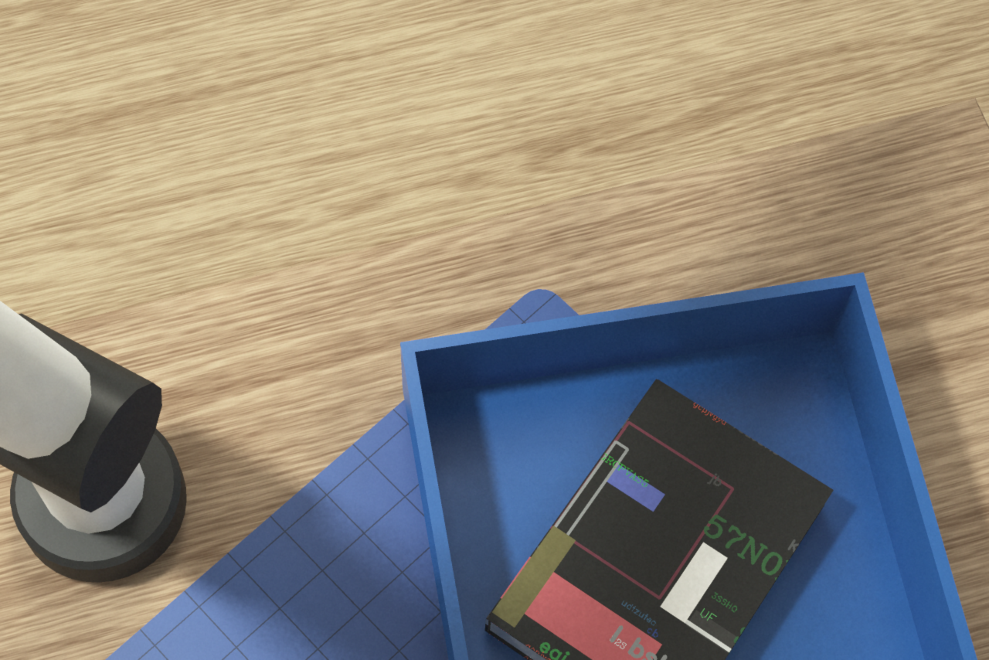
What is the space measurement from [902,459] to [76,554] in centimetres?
51.0

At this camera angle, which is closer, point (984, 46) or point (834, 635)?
point (834, 635)

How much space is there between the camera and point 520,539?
1136mm

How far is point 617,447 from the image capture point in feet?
3.716

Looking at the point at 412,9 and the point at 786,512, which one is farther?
the point at 412,9

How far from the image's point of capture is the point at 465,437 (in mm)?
1164

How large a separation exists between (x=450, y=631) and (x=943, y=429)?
14.55 inches

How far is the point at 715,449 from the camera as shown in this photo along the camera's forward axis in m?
1.134

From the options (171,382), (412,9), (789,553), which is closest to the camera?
(789,553)

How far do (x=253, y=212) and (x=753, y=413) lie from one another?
1.076 metres

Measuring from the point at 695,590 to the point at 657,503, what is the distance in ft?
0.197

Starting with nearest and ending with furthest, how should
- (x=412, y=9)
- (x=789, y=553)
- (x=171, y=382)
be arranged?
(x=789, y=553), (x=171, y=382), (x=412, y=9)

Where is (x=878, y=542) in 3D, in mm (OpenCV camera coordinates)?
(246, 136, 1142)

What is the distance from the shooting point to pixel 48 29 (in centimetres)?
223.0

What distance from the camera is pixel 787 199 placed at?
1.249 meters

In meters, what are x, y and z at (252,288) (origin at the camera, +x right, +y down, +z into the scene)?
(-0.164, -0.028, 1.209)

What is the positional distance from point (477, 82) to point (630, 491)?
1173mm

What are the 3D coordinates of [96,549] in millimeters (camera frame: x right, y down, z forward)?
(-244, 134, 1094)

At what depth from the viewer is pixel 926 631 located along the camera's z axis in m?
1.100

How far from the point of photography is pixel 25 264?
209.4 cm

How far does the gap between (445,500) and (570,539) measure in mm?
90

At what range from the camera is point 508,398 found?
117.6 centimetres
